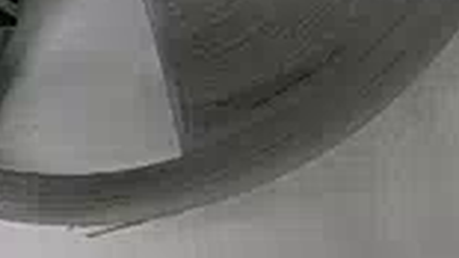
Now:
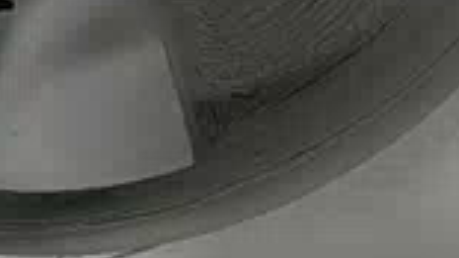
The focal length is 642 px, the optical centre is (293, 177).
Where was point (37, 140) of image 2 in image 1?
[53, 134]
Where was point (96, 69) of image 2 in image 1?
[103, 78]
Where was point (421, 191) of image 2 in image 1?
[362, 186]
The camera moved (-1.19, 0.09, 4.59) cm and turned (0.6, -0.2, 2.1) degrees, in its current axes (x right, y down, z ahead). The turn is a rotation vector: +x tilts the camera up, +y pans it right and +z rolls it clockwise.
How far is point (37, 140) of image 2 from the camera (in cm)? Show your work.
In image 1: (53, 134)
Lens distortion: small
Without the rotation = (53, 134) rotated by (-0.6, 0.2, -2.1) degrees = (54, 150)
Parallax in x = 54 - 37 = 17 px
Pixels from centre = 54 - 293 = -239 px
Depth = (focal length * move right - pixels from centre * move ahead) / parallax = (642 * (-1.19) - (-239) * 4.59) / 17 = (-763.98 - (-1097.01)) / 17 = 333.03 / 17 = 19.6 cm
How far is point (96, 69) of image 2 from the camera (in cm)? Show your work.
In image 1: (103, 78)
Lens distortion: small
Without the rotation = (103, 78) rotated by (-0.6, 0.2, -2.1) degrees = (102, 92)
Parallax in y = 92 - 69 = 23 px
Pixels from centre = 92 - 177 = -85 px
Depth = (focal length * move down - pixels from centre * move ahead) / parallax = (642 * 0.09 - (-85) * 4.59) / 23 = (57.78 - (-390.15)) / 23 = 447.93 / 23 = 19.5 cm
